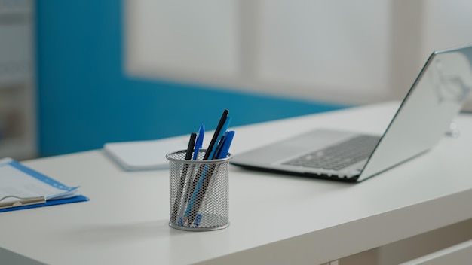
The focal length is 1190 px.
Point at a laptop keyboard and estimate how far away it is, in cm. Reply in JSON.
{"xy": [338, 153], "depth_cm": 197.7}
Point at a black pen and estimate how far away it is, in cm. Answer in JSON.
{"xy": [203, 169], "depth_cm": 155.3}
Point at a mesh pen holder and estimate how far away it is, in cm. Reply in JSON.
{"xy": [198, 192], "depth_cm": 154.9}
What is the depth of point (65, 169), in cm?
192.0
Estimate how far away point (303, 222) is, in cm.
159.1
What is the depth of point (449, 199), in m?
1.74
